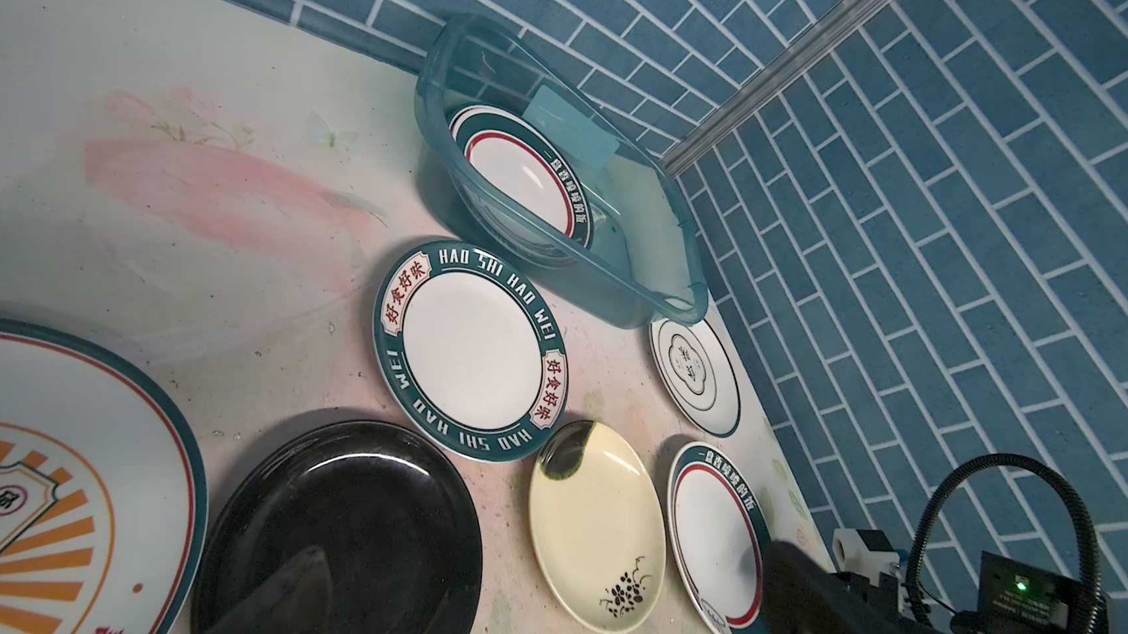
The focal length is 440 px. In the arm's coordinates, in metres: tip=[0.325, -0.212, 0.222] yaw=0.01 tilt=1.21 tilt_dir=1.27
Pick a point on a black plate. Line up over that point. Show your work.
Black plate: pixel (360, 491)
Going straight down, the gripper lands at: (279, 621)
Error right in the picture ≈ 0.023 m
Error up in the picture ≈ 0.061 m
Picture right, in the arm's axes = (cos(yaw), sin(yaw)) = (cos(0.01), sin(0.01)) = (1.000, 0.010)
Picture up, in the arm's axes = (-sin(yaw), cos(yaw)) = (-0.010, 1.000)
Move = error right · picture right + error up · picture up = 0.023 · (1.000, 0.010) + 0.061 · (-0.010, 1.000) = (0.022, 0.061) m
New position = tip + move = (0.325, -0.212) + (0.022, 0.061) = (0.347, -0.151) m
Length of the move = √(0.022² + 0.061²) = 0.065 m
Lined up already (within 0.02 m)? 0.065 ≥ 0.02, so no
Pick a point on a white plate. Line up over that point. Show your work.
White plate: pixel (66, 486)
Going straight down, the gripper lands at: (279, 621)
Error right in the picture ≈ -0.104 m
Error up in the picture ≈ 0.045 m
Picture right, in the arm's axes = (cos(yaw), sin(yaw)) = (cos(0.01), sin(0.01)) = (1.000, 0.010)
Picture up, in the arm's axes = (-sin(yaw), cos(yaw)) = (-0.010, 1.000)
Move = error right · picture right + error up · picture up = -0.104 · (1.000, 0.010) + 0.045 · (-0.010, 1.000) = (-0.104, 0.044) m
New position = tip + move = (0.325, -0.212) + (-0.104, 0.044) = (0.221, -0.168) m
Length of the move = √((-0.104)² + 0.044²) = 0.113 m
Lined up already (within 0.02 m)? 0.113 ≥ 0.02, so no
